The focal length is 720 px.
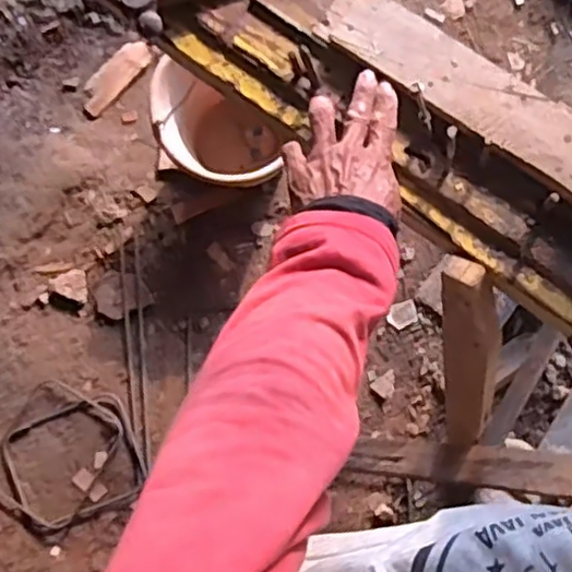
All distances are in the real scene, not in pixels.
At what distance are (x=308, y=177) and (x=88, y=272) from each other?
1076mm

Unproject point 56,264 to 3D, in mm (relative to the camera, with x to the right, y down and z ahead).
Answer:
(-461, -43, 1572)

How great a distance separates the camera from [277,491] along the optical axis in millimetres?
313

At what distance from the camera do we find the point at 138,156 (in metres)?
1.60

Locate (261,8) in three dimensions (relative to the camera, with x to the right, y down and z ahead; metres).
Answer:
(-0.019, -0.255, 0.670)

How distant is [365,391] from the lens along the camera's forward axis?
4.749ft

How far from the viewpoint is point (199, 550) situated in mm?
280

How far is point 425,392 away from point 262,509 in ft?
3.80

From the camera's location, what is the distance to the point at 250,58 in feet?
2.18

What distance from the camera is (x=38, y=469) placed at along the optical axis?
4.859 feet

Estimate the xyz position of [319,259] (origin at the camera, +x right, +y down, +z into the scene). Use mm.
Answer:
(24, -17, 470)

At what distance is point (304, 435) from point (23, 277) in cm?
134.3

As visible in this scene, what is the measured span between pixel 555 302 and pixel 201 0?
41.8cm

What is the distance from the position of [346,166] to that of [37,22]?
4.408 ft

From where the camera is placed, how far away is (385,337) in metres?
1.45

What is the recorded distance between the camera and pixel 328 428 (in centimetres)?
38.1

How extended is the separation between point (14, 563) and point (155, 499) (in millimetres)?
1350

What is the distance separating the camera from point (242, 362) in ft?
1.28
